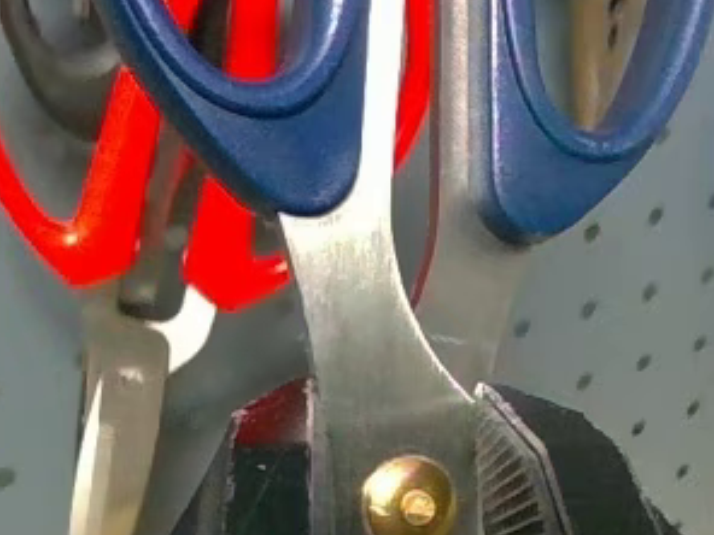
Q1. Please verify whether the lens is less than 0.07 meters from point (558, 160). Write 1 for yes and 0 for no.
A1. 0

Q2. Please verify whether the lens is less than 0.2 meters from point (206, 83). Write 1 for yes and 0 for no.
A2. 1

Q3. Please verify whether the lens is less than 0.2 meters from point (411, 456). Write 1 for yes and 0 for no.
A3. 1

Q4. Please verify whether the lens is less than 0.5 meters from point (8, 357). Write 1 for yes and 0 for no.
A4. 1

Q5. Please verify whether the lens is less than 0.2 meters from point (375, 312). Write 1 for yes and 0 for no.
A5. 1

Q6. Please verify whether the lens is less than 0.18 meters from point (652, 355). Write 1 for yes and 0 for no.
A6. 0

